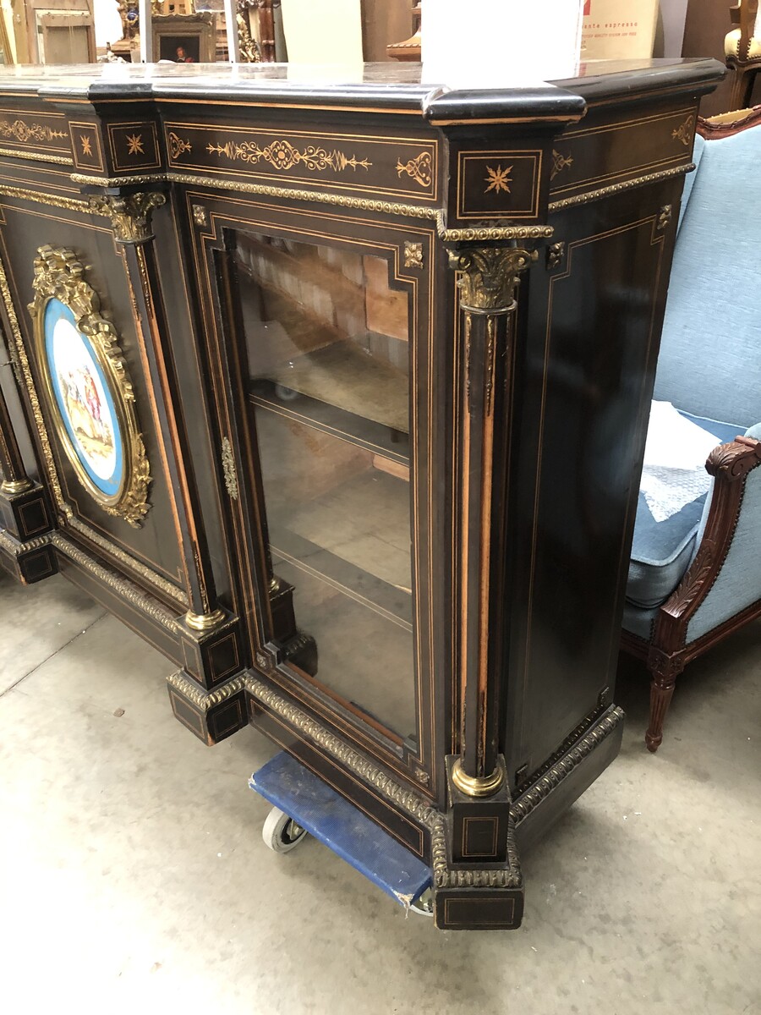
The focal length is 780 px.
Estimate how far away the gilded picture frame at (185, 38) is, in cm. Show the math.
Endpoints: (152, 37), (216, 37)
Physical size ≈ 14.5 cm
Size in the image = 216 − 152 = 64 px
Depth = focal length × physical size / size in the image = 780 × 14.5 / 64 = 176.7 cm
